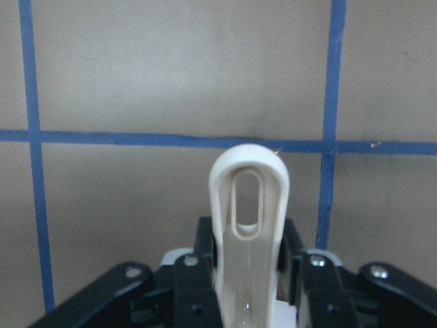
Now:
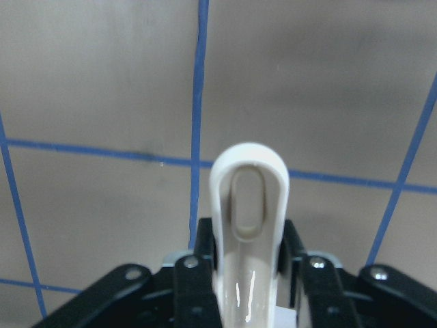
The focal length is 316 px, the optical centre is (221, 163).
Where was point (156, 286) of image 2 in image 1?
on the gripper
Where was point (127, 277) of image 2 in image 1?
on the gripper
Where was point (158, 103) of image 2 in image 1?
[273, 58]
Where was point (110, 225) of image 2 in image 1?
hidden
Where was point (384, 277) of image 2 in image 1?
on the gripper
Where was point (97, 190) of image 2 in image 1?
[172, 202]
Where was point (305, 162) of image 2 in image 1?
out of view
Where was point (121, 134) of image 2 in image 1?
[215, 110]
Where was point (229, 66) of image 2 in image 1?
out of view
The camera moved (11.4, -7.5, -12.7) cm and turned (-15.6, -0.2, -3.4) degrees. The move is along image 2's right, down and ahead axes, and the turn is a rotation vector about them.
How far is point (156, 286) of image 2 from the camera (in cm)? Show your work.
In image 1: it moves with the camera, so can't triangulate
Estimated depth ≈ 10.4 cm
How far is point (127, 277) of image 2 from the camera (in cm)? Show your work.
In image 1: it moves with the camera, so can't triangulate
Estimated depth ≈ 9.8 cm
